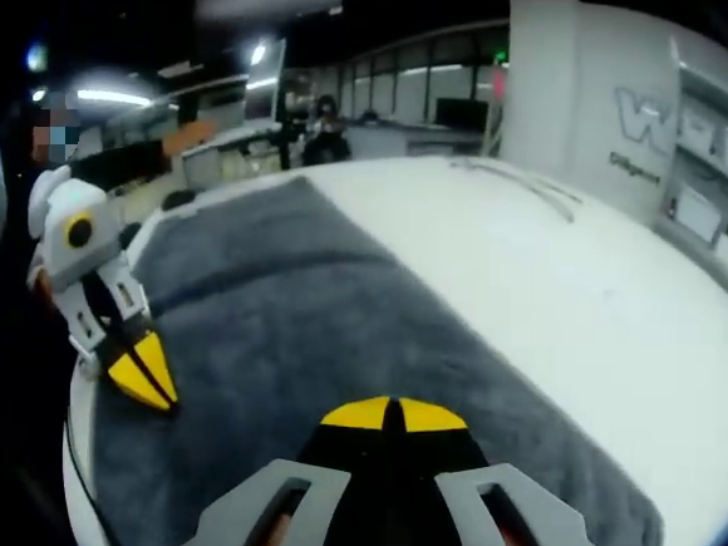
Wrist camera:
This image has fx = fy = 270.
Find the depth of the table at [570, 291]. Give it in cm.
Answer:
roughly 23.1 centimeters
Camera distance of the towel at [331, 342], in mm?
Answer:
roughly 188 millimeters
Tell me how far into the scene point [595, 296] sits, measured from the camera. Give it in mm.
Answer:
roughly 222 millimeters
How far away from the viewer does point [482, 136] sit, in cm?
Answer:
roughly 230.7 centimeters
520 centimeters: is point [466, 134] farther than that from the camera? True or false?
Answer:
false
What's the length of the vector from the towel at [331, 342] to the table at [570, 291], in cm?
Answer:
roughly 25.5 centimeters
